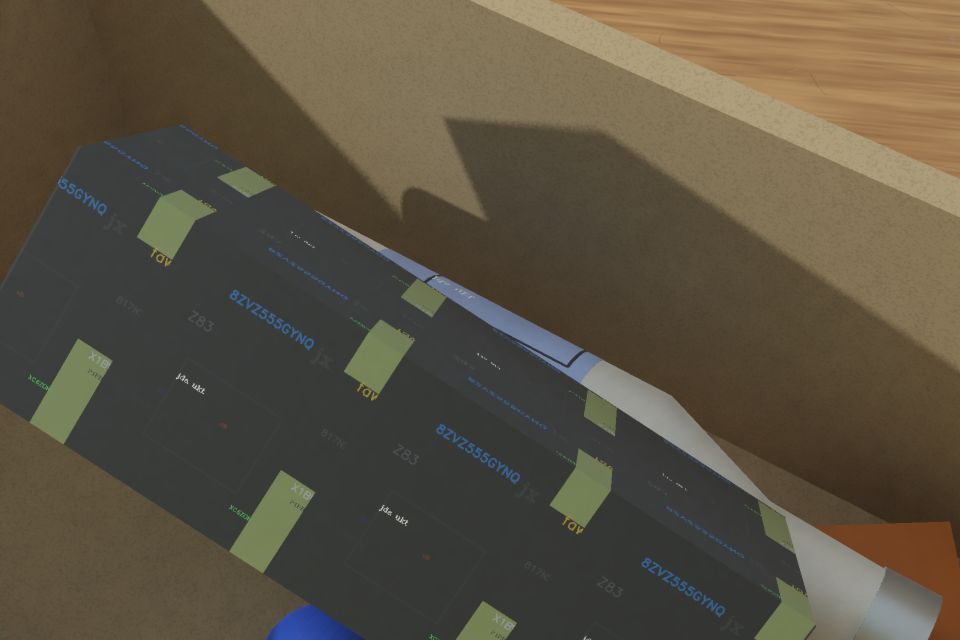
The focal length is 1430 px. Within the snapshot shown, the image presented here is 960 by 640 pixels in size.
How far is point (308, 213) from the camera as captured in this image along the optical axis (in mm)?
380

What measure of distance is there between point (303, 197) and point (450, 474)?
227 millimetres

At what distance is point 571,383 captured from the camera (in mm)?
383

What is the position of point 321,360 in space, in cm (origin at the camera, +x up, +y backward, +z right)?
(-0.9, -32.1, -3.6)

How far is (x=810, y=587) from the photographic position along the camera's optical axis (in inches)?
15.55

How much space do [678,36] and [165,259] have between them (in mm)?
336

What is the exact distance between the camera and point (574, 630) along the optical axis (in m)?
0.327

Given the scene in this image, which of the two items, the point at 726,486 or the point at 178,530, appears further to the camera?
the point at 178,530

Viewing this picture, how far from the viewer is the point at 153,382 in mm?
326

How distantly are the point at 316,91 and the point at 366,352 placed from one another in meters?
0.168

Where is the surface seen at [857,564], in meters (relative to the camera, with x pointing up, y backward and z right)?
(-0.069, -0.399, 0.106)

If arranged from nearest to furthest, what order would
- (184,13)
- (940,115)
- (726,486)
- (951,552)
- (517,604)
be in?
(517,604), (726,486), (951,552), (184,13), (940,115)

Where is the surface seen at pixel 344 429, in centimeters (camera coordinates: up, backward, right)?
(-2.5, -32.3, -3.1)

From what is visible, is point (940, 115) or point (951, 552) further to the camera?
point (940, 115)

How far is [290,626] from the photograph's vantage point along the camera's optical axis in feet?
1.411

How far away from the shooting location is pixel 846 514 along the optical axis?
1.605 ft

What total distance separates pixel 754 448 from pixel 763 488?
14 mm

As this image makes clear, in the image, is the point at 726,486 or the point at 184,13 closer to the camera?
the point at 726,486

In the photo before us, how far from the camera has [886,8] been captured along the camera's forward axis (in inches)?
23.91

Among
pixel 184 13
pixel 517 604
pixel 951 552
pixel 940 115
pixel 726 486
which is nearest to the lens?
pixel 517 604

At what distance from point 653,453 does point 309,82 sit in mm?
176

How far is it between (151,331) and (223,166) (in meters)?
0.065

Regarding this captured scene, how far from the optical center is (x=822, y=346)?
42.5cm
